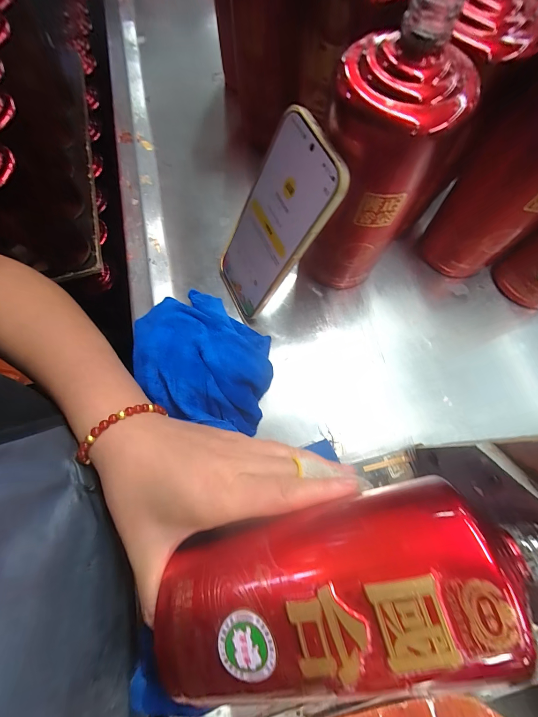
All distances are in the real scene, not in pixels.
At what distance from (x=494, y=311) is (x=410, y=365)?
0.109 meters

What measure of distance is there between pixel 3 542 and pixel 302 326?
0.259 metres

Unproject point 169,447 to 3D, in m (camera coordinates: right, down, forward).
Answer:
(-0.063, 0.057, 0.189)

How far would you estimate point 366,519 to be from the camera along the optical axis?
0.525 feet

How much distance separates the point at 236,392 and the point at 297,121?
19.6 cm

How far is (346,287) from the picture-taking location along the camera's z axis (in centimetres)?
31.6

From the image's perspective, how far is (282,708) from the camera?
213 millimetres

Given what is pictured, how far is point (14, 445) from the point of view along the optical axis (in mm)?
165

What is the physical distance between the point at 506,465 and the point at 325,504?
0.340ft

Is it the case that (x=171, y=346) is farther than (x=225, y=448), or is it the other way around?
(x=171, y=346)

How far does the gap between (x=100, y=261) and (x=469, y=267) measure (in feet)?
1.812

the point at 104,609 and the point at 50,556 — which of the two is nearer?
the point at 50,556

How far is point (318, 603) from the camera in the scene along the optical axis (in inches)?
5.19

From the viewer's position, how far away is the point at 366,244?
24.4 centimetres

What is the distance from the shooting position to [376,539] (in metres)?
0.154

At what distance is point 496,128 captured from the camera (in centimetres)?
21.4

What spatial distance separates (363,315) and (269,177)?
0.514ft

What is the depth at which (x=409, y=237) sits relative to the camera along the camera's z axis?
1.114 feet

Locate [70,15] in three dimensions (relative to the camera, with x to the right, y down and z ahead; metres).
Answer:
(-0.455, -0.789, 0.683)

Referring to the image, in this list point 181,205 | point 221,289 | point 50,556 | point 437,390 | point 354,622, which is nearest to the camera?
point 354,622

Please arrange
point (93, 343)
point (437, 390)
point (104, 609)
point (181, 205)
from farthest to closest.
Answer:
point (181, 205)
point (437, 390)
point (93, 343)
point (104, 609)

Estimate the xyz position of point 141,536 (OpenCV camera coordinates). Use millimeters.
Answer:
(-72, 101, 168)

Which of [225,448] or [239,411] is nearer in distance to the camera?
[225,448]
